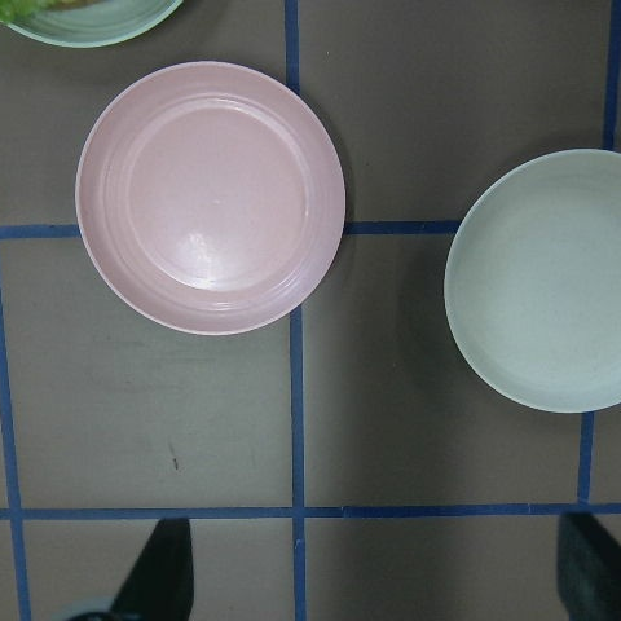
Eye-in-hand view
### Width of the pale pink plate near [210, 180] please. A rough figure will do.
200 mm.

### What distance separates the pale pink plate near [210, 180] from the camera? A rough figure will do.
467 mm.

